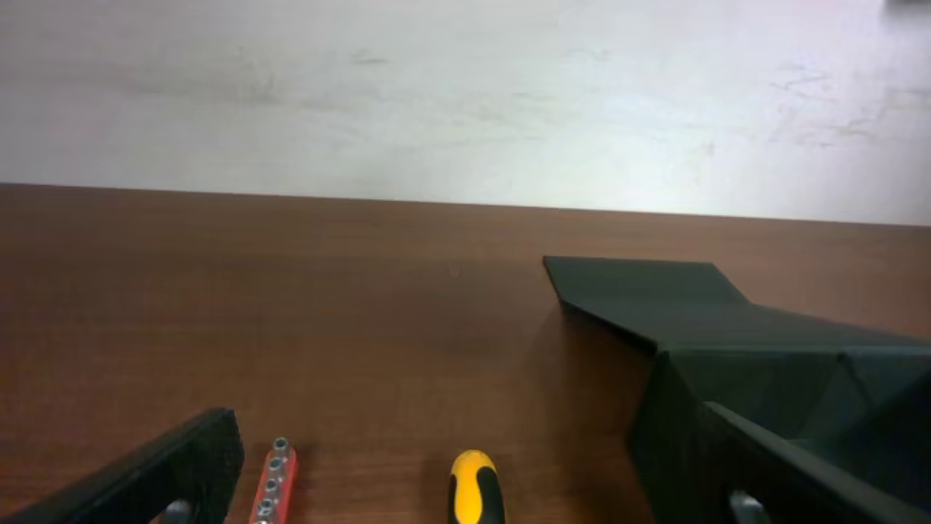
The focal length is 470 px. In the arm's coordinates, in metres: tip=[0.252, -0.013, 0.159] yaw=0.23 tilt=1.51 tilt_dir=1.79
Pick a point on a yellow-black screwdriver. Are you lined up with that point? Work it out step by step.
Yellow-black screwdriver: at (476, 501)
Going straight down, the gripper lands: below the picture
Error right in the picture ≈ 0.019 m
Error up in the picture ≈ 0.078 m
Picture right, in the arm's axes = (cos(yaw), sin(yaw)) = (cos(0.23), sin(0.23)) = (0.974, 0.228)
Picture up, in the arm's axes = (-sin(yaw), cos(yaw)) = (-0.228, 0.974)
Move = error right * picture right + error up * picture up = 0.019 * (0.974, 0.228) + 0.078 * (-0.228, 0.974) = (0.001, 0.080) m
Target = tip + move = (0.252, -0.013) + (0.001, 0.080) = (0.253, 0.067) m
Length of the move = sqrt(0.001^2 + 0.080^2) = 0.080 m
Lined up (within 0.02 m)? 0.080 >= 0.02, so no
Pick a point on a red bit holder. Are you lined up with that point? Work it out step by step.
Red bit holder: at (280, 472)
Going straight down, the gripper lands: below the picture
Error right in the picture ≈ -0.084 m
Error up in the picture ≈ 0.097 m
Picture right, in the arm's axes = (cos(yaw), sin(yaw)) = (cos(0.23), sin(0.23)) = (0.974, 0.228)
Picture up, in the arm's axes = (-sin(yaw), cos(yaw)) = (-0.228, 0.974)
Move = error right * picture right + error up * picture up = -0.084 * (0.974, 0.228) + 0.097 * (-0.228, 0.974) = (-0.104, 0.075) m
Target = tip + move = (0.252, -0.013) + (-0.104, 0.075) = (0.148, 0.062) m
Length of the move = sqrt((-0.104)^2 + 0.075^2) = 0.128 m
Lined up (within 0.02 m)? 0.128 >= 0.02, so no
